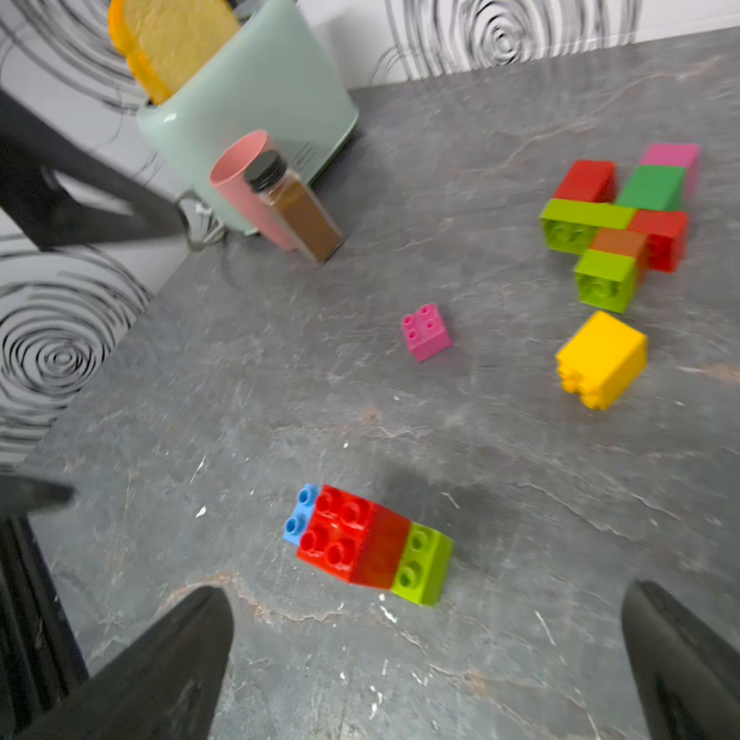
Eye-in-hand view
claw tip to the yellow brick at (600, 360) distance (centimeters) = 18.3
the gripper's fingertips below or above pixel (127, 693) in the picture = above
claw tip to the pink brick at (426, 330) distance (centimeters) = 23.9
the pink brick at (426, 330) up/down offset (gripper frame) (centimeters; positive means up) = -3.1
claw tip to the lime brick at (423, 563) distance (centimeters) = 11.0
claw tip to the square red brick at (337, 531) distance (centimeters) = 9.7
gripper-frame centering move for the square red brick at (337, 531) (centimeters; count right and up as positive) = -4.0, -5.3
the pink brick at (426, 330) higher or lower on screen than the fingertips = higher
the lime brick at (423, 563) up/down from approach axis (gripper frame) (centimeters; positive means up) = -7.9
